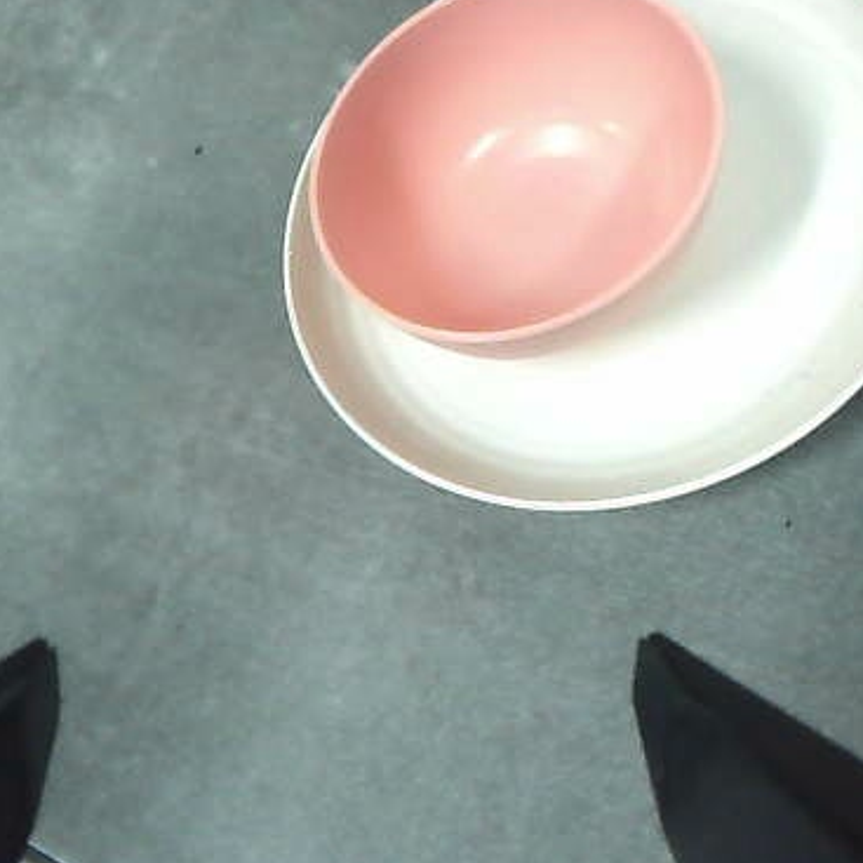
The along-axis distance from the fingertips to the white plate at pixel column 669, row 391 works out to 19.9 cm.
The approach depth from the fingertips to the bowl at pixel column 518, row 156 is about 28.1 cm.
To aim the arm at the bowl, jog it 6.1 cm right and 2.2 cm up.
To bring the tool in line with the white plate, nudge it right.
